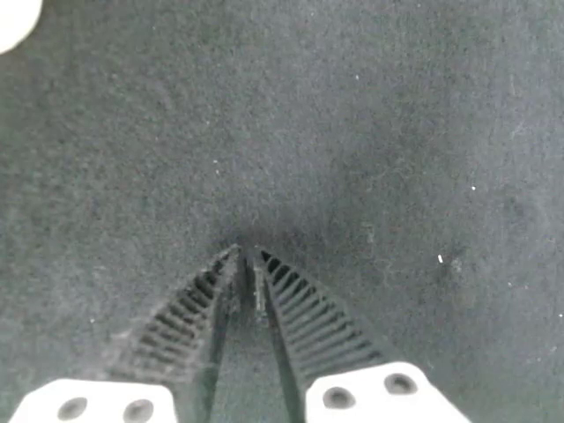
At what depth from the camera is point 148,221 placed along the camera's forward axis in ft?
0.418

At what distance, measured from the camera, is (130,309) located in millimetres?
128

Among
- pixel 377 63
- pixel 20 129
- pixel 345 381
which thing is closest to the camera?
pixel 345 381

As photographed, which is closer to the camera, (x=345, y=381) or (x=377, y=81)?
(x=345, y=381)

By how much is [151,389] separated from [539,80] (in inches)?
6.67

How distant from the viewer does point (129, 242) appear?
0.415 ft

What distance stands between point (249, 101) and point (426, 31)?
0.069 m

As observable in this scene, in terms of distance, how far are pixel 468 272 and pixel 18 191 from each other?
155mm

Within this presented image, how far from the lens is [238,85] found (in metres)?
0.131

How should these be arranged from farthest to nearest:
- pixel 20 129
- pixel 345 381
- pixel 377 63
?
1. pixel 377 63
2. pixel 20 129
3. pixel 345 381

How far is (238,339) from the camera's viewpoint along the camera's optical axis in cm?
13.0

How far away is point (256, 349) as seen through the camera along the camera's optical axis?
5.19 inches

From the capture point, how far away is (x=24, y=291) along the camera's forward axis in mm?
121

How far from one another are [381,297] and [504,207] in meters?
0.059

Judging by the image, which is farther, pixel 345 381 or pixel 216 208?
pixel 216 208

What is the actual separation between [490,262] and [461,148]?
4.5cm

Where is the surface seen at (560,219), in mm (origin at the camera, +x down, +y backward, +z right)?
(6, -159, 112)

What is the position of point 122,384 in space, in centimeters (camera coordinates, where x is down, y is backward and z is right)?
(3.4, -7.5, -2.9)

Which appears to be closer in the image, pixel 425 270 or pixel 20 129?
pixel 20 129

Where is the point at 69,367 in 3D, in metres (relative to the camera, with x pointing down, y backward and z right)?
(0.050, -0.124, -0.064)

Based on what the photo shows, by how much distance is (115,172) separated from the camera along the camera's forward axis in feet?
0.409

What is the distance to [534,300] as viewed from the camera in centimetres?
15.8

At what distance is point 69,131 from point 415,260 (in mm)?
124
